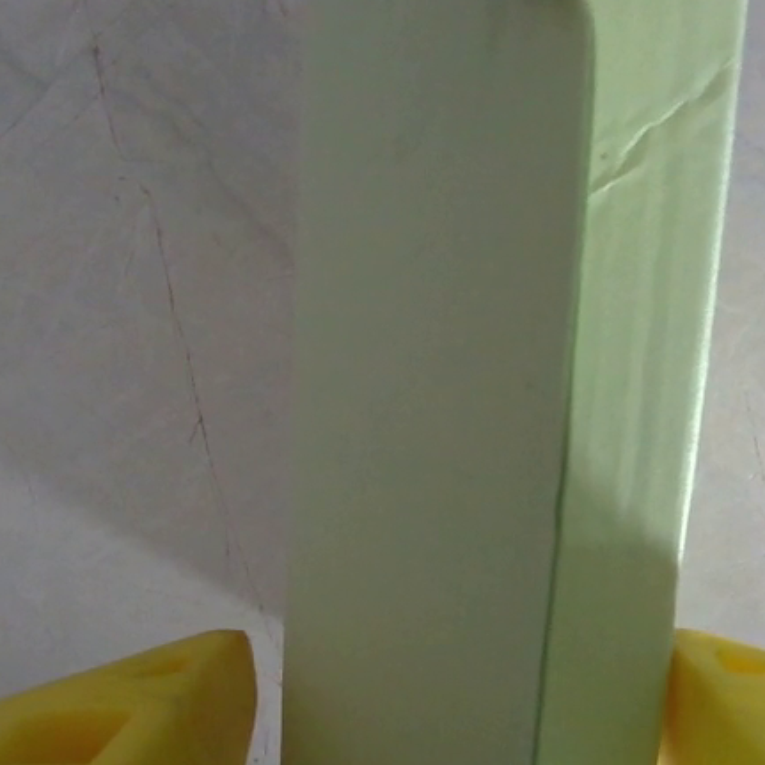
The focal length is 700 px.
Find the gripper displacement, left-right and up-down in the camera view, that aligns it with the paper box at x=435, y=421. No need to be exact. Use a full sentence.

The in-plane displacement between the gripper axis and the paper box at x=435, y=421 amounts to 2 mm to the left and 37 mm up.

